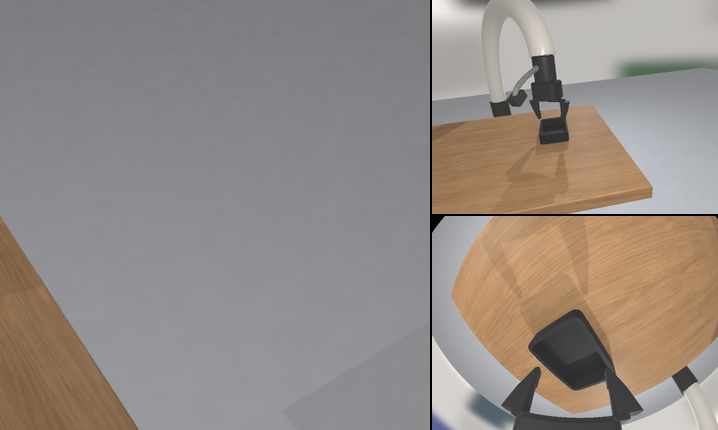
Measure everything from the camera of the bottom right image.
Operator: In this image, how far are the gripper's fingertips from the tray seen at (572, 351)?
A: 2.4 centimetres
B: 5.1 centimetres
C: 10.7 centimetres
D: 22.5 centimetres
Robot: B
